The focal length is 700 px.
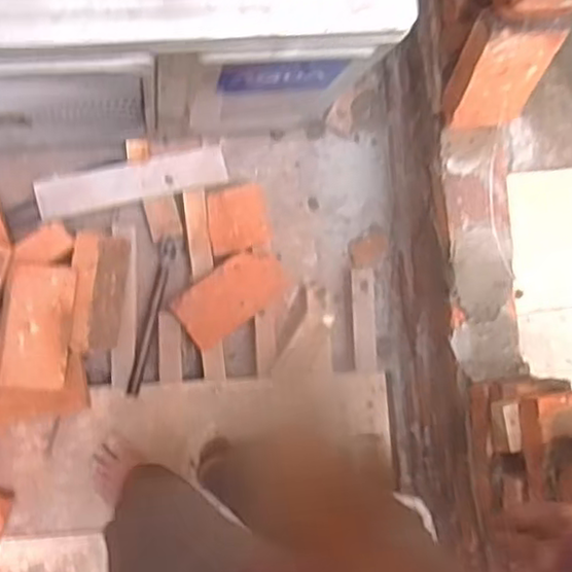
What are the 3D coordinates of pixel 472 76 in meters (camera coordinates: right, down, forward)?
(0.237, -0.267, 0.928)

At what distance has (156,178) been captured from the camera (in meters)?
1.21

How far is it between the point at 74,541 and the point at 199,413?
0.30m

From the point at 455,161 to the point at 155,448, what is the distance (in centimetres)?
66.3

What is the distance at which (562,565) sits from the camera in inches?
20.68

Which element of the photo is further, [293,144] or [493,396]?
[293,144]

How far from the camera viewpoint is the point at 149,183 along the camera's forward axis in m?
1.21

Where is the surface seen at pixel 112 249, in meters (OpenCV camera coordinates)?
(-0.279, -0.059, 1.113)

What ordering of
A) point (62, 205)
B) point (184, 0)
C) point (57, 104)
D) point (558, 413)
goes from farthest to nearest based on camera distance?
point (62, 205) > point (57, 104) > point (558, 413) > point (184, 0)

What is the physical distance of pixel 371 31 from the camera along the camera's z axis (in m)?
0.76

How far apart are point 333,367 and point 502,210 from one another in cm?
38.9

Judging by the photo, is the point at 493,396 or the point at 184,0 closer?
the point at 184,0

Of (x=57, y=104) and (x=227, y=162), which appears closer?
(x=57, y=104)

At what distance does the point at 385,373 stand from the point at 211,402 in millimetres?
309

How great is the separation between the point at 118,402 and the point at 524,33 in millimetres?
812

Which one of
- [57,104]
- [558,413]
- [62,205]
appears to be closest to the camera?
[558,413]

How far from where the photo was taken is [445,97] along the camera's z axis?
1023mm

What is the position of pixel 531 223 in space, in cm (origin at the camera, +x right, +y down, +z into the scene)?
(40.6, -10.3, 120.8)

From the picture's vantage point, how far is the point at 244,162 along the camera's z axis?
1.27m

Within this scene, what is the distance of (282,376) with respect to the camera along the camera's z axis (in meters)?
1.24

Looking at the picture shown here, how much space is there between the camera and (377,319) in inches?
51.76

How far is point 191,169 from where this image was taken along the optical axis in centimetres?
121.0

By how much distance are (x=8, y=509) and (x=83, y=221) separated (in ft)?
1.62
